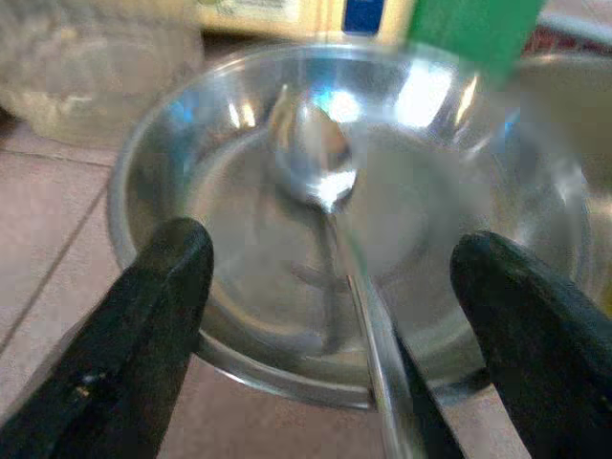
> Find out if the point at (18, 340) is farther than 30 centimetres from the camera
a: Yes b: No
b
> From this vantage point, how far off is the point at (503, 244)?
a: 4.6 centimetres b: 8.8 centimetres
b
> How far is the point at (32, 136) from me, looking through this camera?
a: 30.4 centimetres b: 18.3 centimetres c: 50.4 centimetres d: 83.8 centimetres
b
